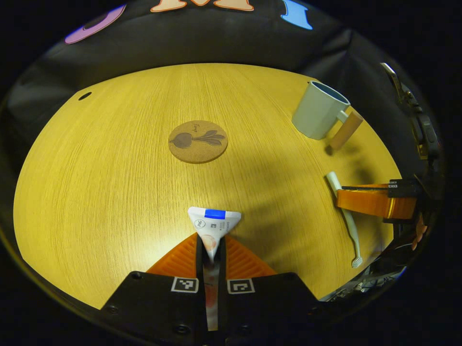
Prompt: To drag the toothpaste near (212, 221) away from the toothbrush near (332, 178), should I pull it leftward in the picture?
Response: yes

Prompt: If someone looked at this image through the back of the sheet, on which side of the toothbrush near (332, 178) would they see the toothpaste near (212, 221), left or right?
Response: right

